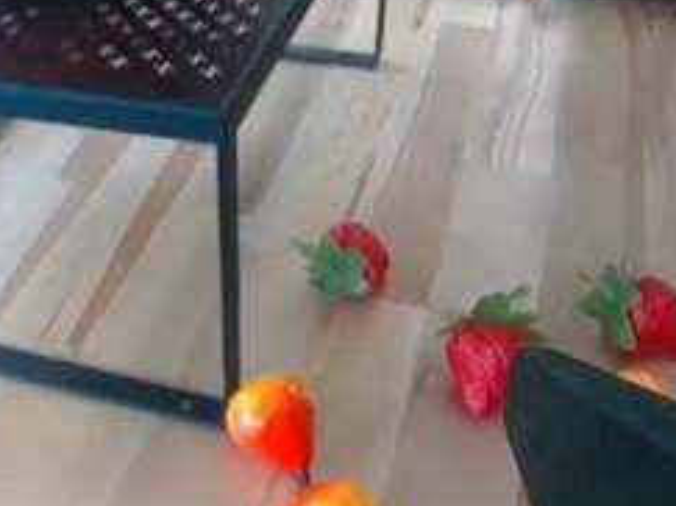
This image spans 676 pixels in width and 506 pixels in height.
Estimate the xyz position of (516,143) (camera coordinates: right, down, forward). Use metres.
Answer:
(0.093, -0.060, 0.515)

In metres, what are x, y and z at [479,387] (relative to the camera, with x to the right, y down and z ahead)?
(0.050, 0.050, 0.351)

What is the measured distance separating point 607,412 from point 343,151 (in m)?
0.415

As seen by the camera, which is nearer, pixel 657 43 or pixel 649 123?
pixel 649 123

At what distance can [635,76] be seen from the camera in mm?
580

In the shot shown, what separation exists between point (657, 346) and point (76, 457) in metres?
0.228

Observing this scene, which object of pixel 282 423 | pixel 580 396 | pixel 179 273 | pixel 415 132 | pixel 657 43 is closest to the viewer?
pixel 580 396

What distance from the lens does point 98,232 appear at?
1.426ft

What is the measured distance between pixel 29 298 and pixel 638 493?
34.7 centimetres

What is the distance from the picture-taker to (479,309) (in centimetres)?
36.5

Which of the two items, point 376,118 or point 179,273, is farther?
point 376,118

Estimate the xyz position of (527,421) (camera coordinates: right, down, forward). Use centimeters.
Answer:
(2.1, 1.9, 10.9)

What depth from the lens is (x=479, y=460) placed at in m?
0.341

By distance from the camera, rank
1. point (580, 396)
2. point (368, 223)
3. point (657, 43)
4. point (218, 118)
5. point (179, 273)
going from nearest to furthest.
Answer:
1. point (580, 396)
2. point (218, 118)
3. point (179, 273)
4. point (368, 223)
5. point (657, 43)

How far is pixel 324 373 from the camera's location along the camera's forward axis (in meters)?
0.370

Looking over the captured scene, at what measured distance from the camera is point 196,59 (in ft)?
0.946

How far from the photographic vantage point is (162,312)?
392 millimetres

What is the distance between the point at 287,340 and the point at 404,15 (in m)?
0.331

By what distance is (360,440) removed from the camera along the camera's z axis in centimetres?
34.5

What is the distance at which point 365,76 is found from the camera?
56.9 cm

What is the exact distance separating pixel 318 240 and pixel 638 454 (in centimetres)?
34.9

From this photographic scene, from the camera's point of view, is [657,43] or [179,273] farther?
[657,43]

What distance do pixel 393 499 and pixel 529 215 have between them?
187 millimetres
